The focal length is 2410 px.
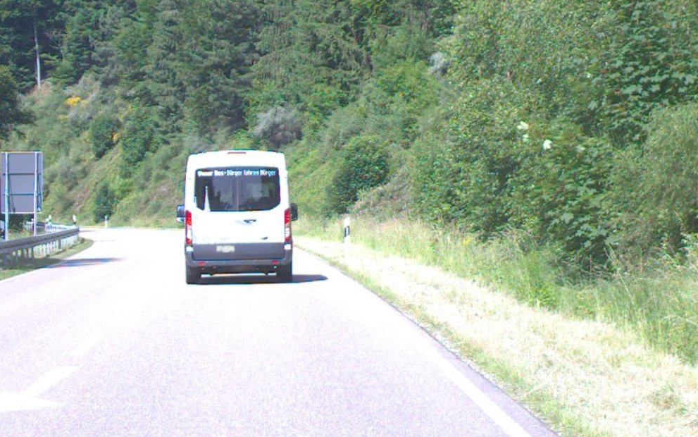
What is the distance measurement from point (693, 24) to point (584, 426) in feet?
62.8

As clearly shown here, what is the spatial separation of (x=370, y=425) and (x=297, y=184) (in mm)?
27442

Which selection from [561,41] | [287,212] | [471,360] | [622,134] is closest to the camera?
[471,360]

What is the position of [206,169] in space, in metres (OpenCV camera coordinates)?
(-2.60, -0.89, 43.71)

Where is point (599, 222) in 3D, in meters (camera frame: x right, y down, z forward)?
(3.60, 0.05, 34.93)

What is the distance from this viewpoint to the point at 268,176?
43822 millimetres

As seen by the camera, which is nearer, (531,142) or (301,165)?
(531,142)

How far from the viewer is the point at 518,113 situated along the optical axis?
39381 mm

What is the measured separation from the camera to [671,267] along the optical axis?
91.2 feet

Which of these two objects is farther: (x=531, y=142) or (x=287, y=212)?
(x=287, y=212)

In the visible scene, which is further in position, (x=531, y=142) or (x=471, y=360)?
(x=531, y=142)

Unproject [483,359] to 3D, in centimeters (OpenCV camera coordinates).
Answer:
(129, 134, 2319)

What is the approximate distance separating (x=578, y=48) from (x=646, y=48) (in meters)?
3.03

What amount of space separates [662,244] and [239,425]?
18189 millimetres

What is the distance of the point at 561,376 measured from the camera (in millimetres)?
20180

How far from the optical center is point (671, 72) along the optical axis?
122 feet

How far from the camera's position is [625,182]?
3592 centimetres

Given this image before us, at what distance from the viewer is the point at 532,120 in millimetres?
39030

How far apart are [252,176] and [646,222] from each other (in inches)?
449

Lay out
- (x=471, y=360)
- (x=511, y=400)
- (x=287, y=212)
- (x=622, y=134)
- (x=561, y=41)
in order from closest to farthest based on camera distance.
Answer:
(x=511, y=400) < (x=471, y=360) < (x=622, y=134) < (x=561, y=41) < (x=287, y=212)

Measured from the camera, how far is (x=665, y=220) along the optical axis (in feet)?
103

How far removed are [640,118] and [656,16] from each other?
75.4 inches

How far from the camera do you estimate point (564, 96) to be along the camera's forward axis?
1502 inches
